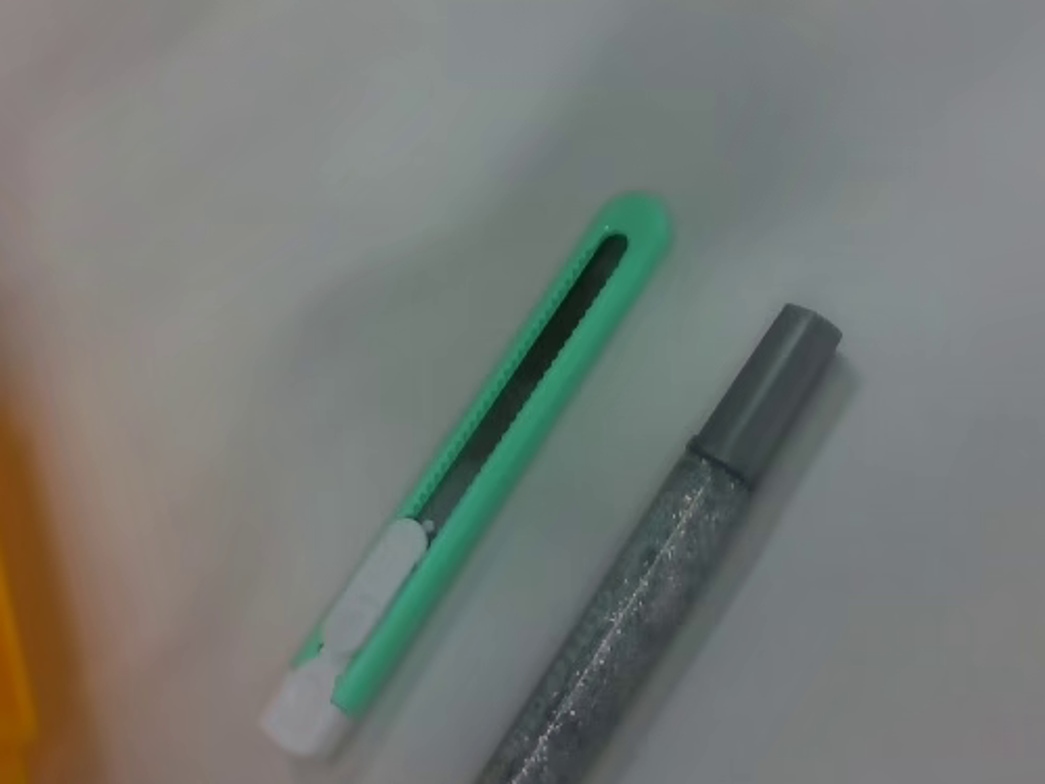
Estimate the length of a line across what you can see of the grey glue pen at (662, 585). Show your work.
Physical size ≈ 1.5 cm
Edges: (616, 556), (691, 603)
Apparent size = √((691 − 616)² + (603 − 556)²) = 89 px
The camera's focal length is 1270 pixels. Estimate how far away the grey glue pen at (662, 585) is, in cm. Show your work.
Distance = focal length × physical size / apparent size = 1270 × 1.5 / 89 = 21.4 cm
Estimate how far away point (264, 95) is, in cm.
32.5
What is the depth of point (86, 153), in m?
0.344
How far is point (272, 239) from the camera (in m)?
0.305
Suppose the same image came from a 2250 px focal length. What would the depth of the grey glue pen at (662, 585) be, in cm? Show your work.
Distance = focal length × physical size / apparent size = 2250 × 1.5 / 89 = 37.9 cm
